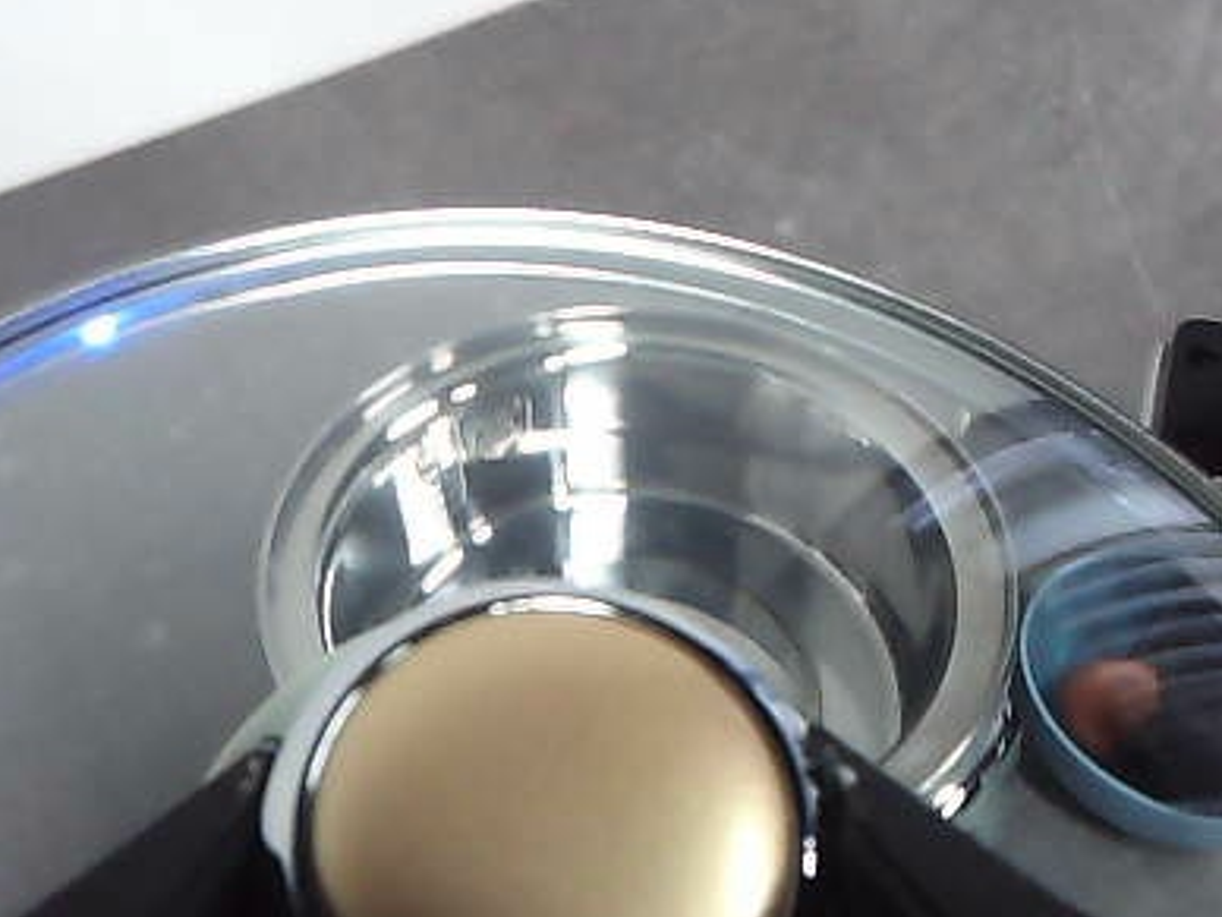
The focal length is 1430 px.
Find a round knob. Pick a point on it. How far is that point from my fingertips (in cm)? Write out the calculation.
Where the fingertips would meet: at (544, 779), depth ≈ 13.3 cm
Round knob: at (555, 836), depth ≈ 10.4 cm
Forward = object depth - fingertip depth = 10.4 - 13.3 = -2.9 cm
Right of the fingertips ≈ 0.1 cm
Down from the fingertips ≈ -0.2 cm
Distance = sqrt(forward^2 + right^2 + down^2) = sqrt((-2.9)^2 + 0.1^2 + (-0.2)^2) = 2.9 cm
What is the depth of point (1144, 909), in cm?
17.4
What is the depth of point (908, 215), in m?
0.765
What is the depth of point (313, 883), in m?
0.103
